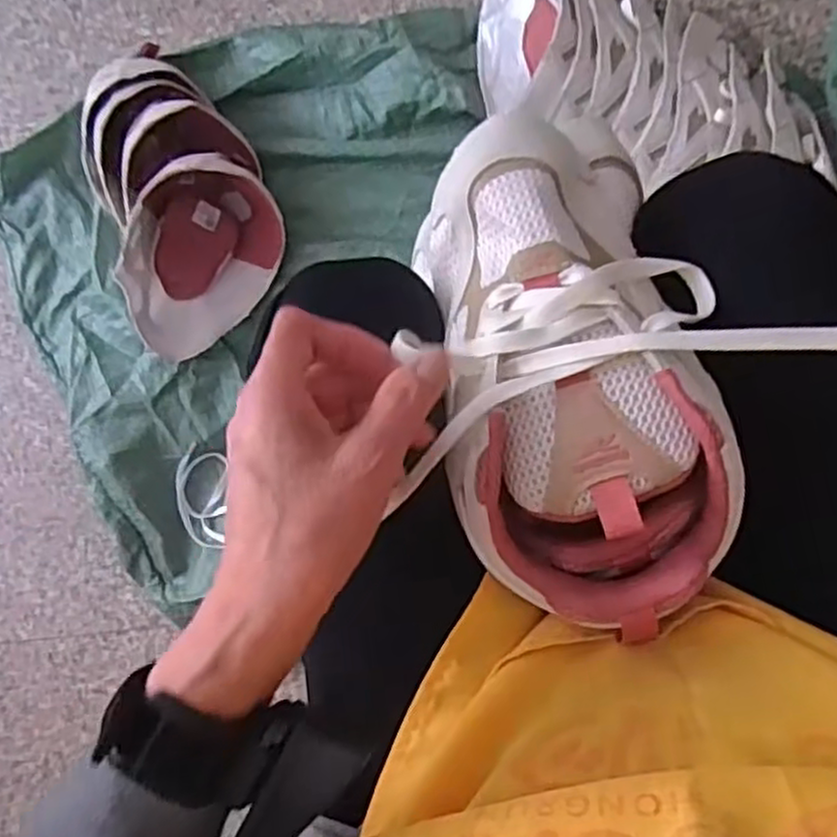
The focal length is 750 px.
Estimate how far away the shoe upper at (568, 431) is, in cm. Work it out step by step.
Opposite edges: (541, 120), (625, 639)
Actual size ≈ 24.6 cm
Apparent size = sqrt((625 - 541)^2 + (639 - 120)^2) = 526 px
Distance from the camera = focal length * actual size / apparent size = 750 * 24.6 / 526 = 35.1 cm
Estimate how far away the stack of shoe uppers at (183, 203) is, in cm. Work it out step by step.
Opposite edges: (116, 58), (233, 328)
Actual size ≈ 31.7 cm
Apparent size = sqrt((233 - 116)^2 + (328 - 58)^2) = 294 px
Distance from the camera = focal length * actual size / apparent size = 750 * 31.7 / 294 = 80.9 cm
